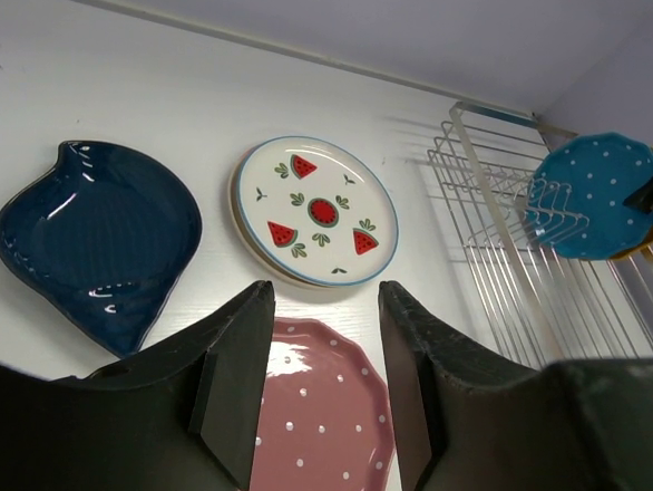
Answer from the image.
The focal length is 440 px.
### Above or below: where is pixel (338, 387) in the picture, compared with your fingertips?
Pixel (338, 387) appears below the fingertips in the picture.

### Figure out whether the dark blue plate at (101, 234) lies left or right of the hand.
Should be left.

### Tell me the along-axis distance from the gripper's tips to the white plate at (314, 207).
About 27.3cm along the axis.

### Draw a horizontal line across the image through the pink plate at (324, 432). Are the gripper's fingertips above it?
Yes.

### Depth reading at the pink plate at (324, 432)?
39.7cm, roughly.

